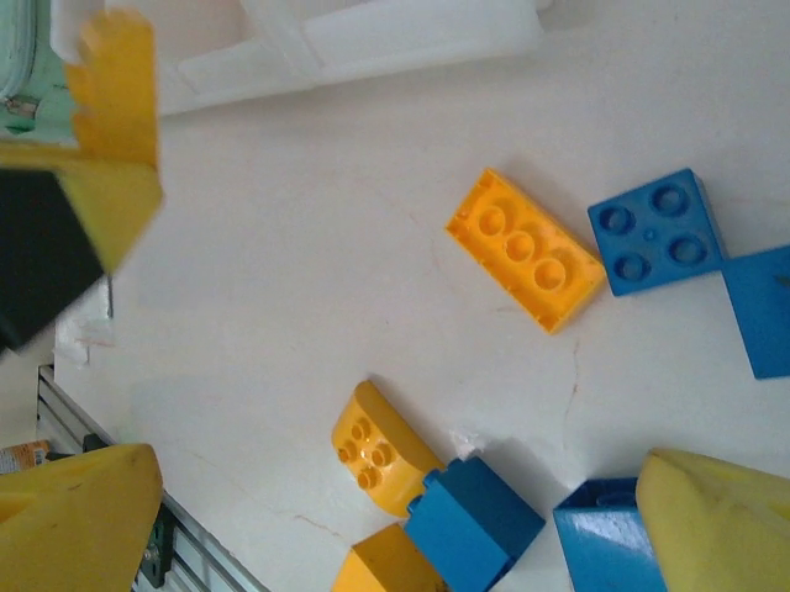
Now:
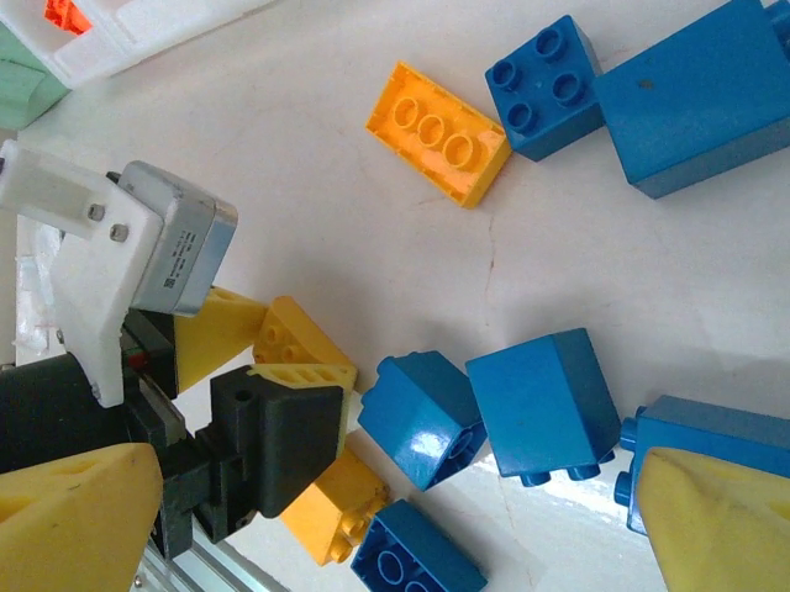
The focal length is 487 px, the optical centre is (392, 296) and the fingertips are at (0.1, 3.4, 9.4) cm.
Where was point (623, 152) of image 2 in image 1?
[753, 345]
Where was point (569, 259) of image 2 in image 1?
[662, 402]
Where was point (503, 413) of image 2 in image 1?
[592, 571]
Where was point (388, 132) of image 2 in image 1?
[469, 237]
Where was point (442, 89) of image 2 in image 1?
[536, 208]
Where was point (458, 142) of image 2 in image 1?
[550, 267]
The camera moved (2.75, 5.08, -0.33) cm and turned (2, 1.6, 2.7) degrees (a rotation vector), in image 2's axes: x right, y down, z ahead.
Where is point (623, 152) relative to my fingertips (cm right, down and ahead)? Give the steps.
Match in image 1: (753, 345)
Lens distortion: small
With the camera's turn undone = (753, 345) rotated by (-2, -1.6, -2.7) degrees = (736, 345)
Parallax in y = 345 − 152 = 193 px
Pixels from centre = 345 − 296 = 49 px
Depth = (focal length × move down − pixels from centre × move ahead) ÷ parallax = (487 × 5.08 − 49 × (-0.33)) ÷ 193 = (2473.96 − (-16.17)) ÷ 193 = 2490.13 ÷ 193 = 12.9 cm
Right of the camera = (x − centre x) × depth ÷ focal length = (623 − 392) × 12.9 ÷ 487 = 6.1 cm
Down from the camera = (y − centre y) × depth ÷ focal length = (152 − 296) × 12.9 ÷ 487 = -3.8 cm
From the fingertips = (right, down, depth) − fingertips = (6.1, -3.8, 12.9) − (0.1, 3.4, 9.4) = (6.0, -7.2, 3.5) cm
Between the fingers? no
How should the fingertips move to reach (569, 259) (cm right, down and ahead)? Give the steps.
Match in image 1: (662, 402)
Lens distortion: small
With the camera's turn undone = (662, 402) rotated by (-2, -1.6, -2.7) degrees = (652, 406)
Parallax in y = 406 − 259 = 147 px
Pixels from centre = 406 − 296 = 110 px
Depth = (focal length × move down − pixels from centre × move ahead) ÷ parallax = (487 × 5.08 − 110 × (-0.33)) ÷ 147 = (2473.96 − (-36.3)) ÷ 147 = 2510.26 ÷ 147 = 17.1 cm
Right of the camera = (x − centre x) × depth ÷ focal length = (569 − 392) × 17.1 ÷ 487 = 6.2 cm
Down from the camera = (y − centre y) × depth ÷ focal length = (259 − 296) × 17.1 ÷ 487 = -1.3 cm
From the fingertips = (right, down, depth) − fingertips = (6.2, -1.3, 17.1) − (0.1, 3.4, 9.4) = (6.1, -4.7, 7.7) cm
Between the fingers? no
